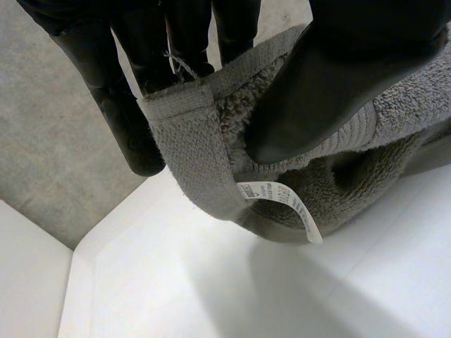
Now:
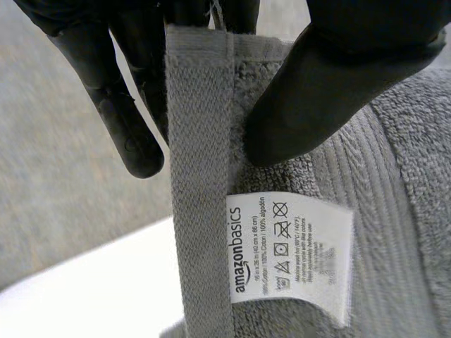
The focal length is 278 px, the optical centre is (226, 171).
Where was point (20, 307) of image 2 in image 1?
[97, 247]
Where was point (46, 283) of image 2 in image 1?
[108, 226]
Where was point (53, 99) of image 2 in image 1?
[39, 72]
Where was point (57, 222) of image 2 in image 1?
[94, 179]
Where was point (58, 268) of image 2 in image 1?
[112, 214]
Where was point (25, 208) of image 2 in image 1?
[64, 176]
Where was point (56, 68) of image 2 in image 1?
[26, 40]
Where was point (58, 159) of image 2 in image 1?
[70, 126]
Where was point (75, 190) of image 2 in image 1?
[96, 148]
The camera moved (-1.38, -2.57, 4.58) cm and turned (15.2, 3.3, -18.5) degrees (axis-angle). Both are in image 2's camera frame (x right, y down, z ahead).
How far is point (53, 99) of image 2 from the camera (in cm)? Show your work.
Match in image 1: (39, 72)
Lens distortion: small
Without the rotation = (39, 72) rotated by (-15.2, -3.3, 18.5) degrees = (60, 93)
Parallax in x = 60 − 53 = 7 px, too small to triangulate
Estimated depth ≈ 52.0 cm
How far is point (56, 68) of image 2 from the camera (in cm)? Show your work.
Match in image 1: (26, 40)
Lens distortion: small
Without the rotation = (26, 40) rotated by (-15.2, -3.3, 18.5) degrees = (62, 65)
Parallax in x = 62 − 56 = 6 px, too small to triangulate
Estimated depth ≈ 51.6 cm
